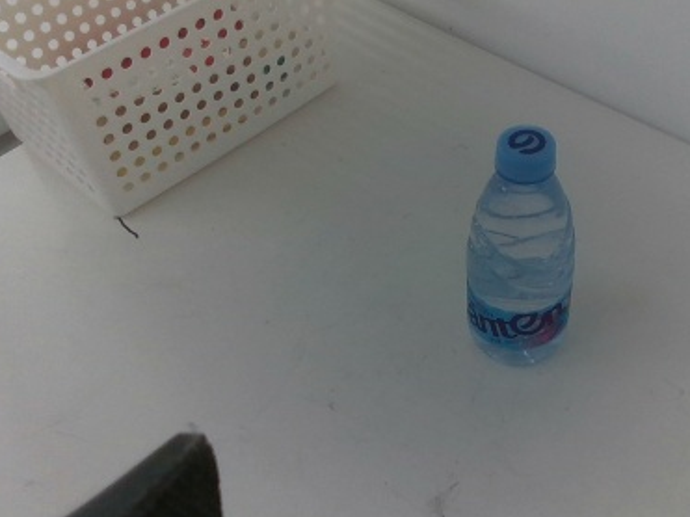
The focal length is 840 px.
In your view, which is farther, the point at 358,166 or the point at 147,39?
the point at 358,166

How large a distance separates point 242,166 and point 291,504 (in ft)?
0.96

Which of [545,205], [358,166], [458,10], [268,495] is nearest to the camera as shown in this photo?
[545,205]

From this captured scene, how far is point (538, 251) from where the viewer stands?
451 mm

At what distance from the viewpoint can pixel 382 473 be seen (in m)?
0.49

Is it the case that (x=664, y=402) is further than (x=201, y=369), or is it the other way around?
(x=201, y=369)

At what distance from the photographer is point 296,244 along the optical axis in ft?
2.03

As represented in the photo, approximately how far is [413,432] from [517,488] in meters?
0.07

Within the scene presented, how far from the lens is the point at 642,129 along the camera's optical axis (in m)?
0.66

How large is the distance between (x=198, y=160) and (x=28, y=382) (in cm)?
21.0

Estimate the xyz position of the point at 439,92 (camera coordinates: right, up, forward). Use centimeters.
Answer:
(8.1, 14.2, 71.4)

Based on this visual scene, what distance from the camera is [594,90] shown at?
2.278ft

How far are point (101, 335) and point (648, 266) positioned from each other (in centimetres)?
37.7

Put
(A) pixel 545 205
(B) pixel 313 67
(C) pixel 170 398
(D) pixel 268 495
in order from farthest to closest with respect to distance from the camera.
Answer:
(B) pixel 313 67
(C) pixel 170 398
(D) pixel 268 495
(A) pixel 545 205

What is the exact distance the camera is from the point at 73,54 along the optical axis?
0.74 meters

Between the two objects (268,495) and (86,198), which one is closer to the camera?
(268,495)

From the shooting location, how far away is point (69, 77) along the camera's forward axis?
1.803 feet

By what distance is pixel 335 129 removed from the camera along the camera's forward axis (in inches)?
27.51

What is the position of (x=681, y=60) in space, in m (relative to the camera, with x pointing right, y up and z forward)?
(0.250, 0.148, 0.610)

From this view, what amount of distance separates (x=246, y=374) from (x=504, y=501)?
0.18 meters

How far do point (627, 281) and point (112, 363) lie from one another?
35.0 cm

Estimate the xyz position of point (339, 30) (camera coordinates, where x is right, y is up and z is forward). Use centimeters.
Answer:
(-0.5, 21.0, 78.6)

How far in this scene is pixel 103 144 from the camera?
0.60 m
